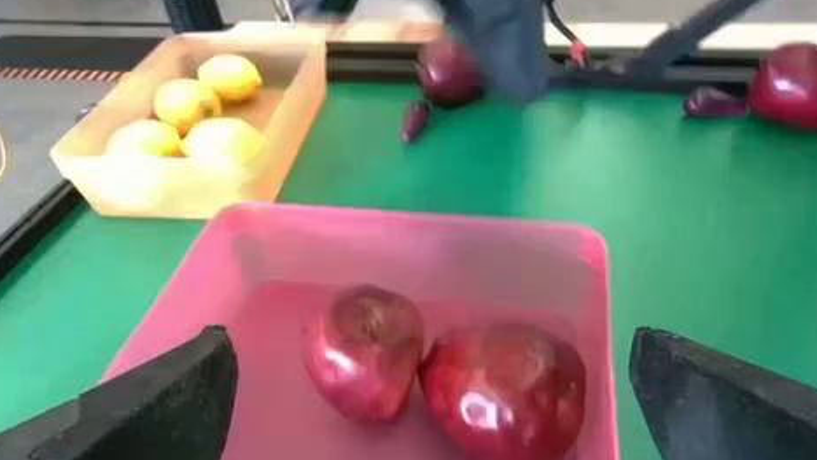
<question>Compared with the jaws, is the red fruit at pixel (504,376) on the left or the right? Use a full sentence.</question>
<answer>To reach the red fruit at pixel (504,376), the hand has to go right.</answer>
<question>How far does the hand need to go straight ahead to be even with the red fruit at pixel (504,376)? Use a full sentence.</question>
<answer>For the fingertips to be even with the red fruit at pixel (504,376), the arm must advance 0.132 m.</answer>
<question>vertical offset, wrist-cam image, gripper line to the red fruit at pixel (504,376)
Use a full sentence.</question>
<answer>In the wrist view, the vertical jog that puts the tool tip in line with the red fruit at pixel (504,376) is 0.089 m down.</answer>
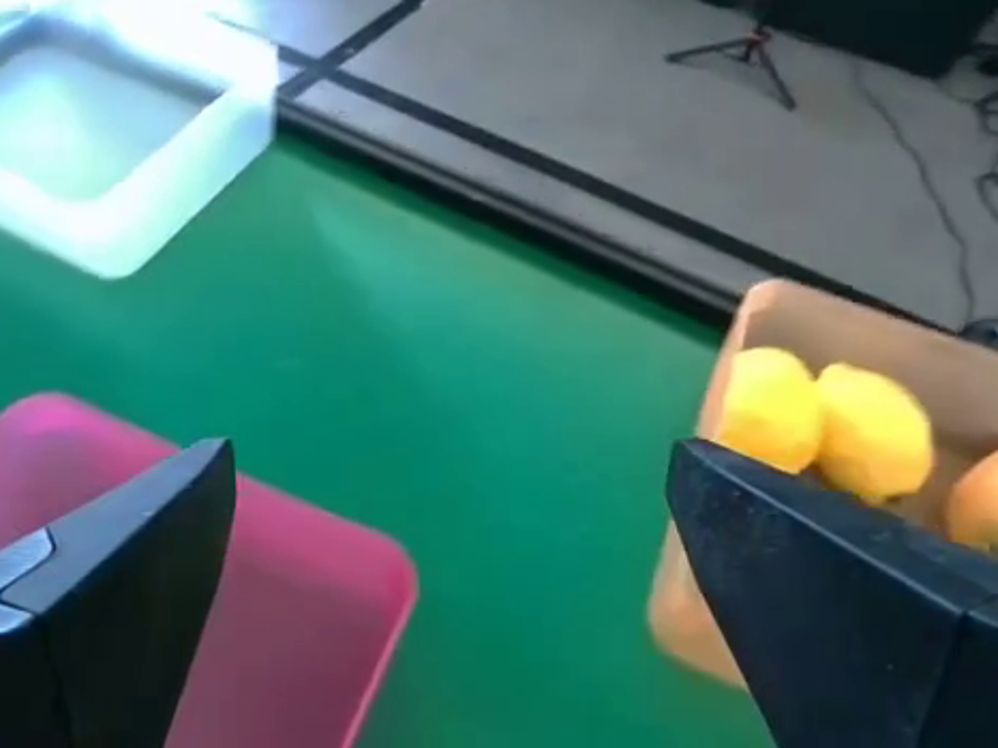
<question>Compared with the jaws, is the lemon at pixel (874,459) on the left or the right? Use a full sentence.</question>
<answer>To reach the lemon at pixel (874,459), the hand has to go right.</answer>
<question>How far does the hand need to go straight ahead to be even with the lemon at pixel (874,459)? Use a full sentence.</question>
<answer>For the fingertips to be even with the lemon at pixel (874,459), the arm must advance 0.194 m.</answer>
